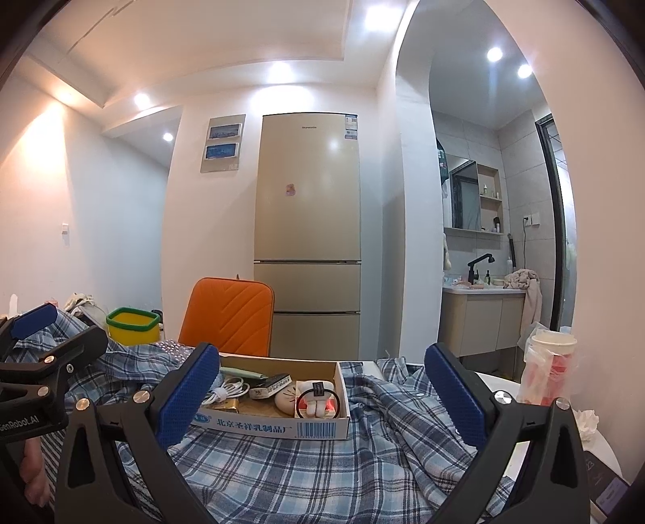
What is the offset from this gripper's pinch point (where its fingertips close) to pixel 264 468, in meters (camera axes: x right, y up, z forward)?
(-0.067, -0.188, 0.082)

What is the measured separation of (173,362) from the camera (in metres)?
0.44

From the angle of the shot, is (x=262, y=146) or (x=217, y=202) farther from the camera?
(x=217, y=202)

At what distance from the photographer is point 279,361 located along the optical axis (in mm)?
448

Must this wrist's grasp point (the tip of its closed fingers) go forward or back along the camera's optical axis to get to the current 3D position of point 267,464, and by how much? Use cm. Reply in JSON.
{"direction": "forward", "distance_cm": 8.9}

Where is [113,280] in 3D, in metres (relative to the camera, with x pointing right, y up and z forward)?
(-2.557, -0.105, 2.234)

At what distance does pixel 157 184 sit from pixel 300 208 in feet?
9.82

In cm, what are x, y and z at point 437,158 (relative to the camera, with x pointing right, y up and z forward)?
(68.3, 67.4, 124.6)

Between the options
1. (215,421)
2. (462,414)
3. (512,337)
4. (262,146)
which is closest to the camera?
(462,414)

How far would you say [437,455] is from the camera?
19.5 cm

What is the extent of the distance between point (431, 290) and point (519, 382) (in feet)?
4.23

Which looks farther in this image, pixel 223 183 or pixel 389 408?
pixel 223 183

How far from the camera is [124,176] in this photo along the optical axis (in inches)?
87.12

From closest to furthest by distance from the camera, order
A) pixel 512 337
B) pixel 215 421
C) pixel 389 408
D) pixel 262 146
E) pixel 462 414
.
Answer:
pixel 462 414
pixel 215 421
pixel 389 408
pixel 262 146
pixel 512 337

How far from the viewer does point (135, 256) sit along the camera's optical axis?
259.5 cm

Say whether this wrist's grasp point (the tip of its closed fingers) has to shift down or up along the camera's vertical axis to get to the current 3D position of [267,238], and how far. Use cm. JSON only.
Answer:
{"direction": "up", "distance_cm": 19.6}

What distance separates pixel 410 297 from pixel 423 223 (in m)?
0.41

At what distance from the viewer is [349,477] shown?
0.658 feet

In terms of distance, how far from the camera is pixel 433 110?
5.498 feet

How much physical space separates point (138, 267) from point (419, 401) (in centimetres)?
350.7

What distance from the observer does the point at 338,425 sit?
10.59 inches

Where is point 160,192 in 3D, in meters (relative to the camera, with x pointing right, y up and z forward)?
(-2.377, 1.159, 2.940)

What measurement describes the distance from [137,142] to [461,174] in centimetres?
353.9

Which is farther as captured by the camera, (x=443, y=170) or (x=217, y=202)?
(x=217, y=202)

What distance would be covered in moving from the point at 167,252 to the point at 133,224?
1.60m

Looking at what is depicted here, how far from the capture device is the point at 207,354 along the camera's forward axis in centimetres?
9.6

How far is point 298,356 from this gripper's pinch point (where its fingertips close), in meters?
1.14
